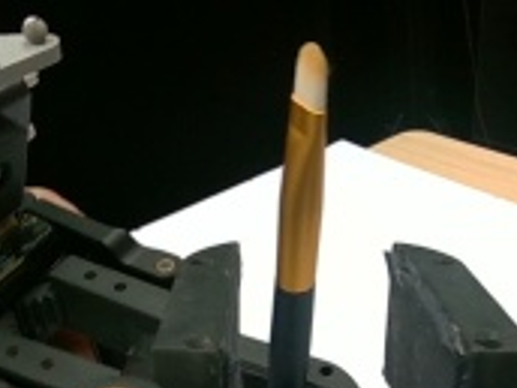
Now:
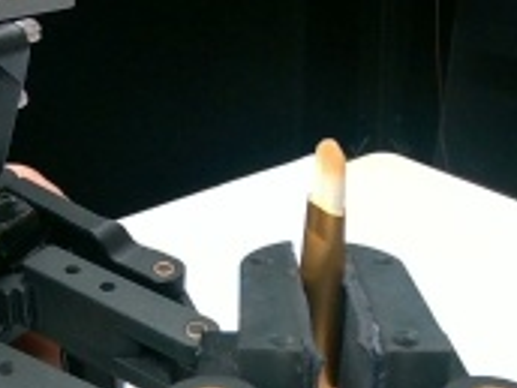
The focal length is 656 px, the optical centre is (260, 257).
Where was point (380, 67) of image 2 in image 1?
[408, 42]
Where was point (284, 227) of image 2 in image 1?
hidden
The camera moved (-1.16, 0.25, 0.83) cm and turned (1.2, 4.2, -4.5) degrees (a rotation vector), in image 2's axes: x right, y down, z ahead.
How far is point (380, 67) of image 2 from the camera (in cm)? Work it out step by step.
In image 1: (408, 42)
Lens distortion: small
Corrected for the turn = (408, 42) rotated by (-1.2, -4.2, 4.5) degrees = (373, 70)
Parallax in x = 373 − 380 = -7 px, too small to triangulate
Depth ≈ 136.5 cm
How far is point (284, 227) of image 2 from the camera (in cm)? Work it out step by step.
In image 1: hidden, so can't triangulate
Depth ≈ 56.5 cm
